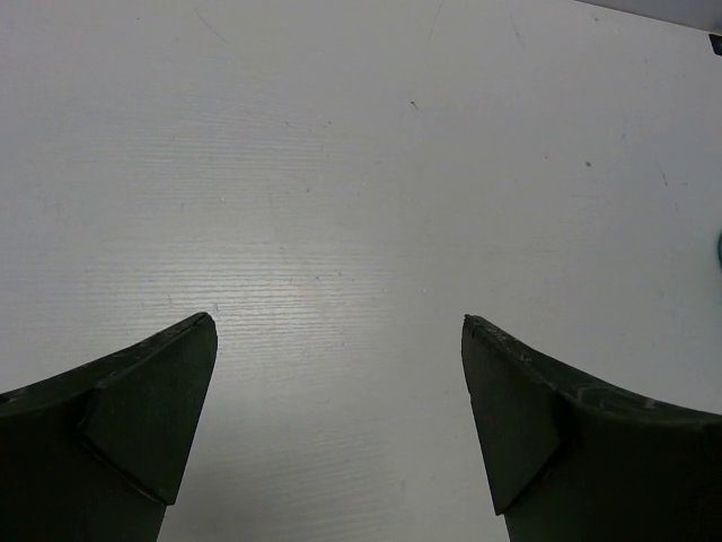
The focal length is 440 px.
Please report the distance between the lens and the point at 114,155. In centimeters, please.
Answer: 31.7cm or so.
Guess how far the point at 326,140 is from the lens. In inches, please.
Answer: It's about 14.7in away.
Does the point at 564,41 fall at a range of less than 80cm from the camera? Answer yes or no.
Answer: Yes.
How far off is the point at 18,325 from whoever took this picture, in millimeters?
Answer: Around 276mm.
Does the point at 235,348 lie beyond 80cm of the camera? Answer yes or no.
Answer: No.
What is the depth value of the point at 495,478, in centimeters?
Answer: Approximately 11.4cm.
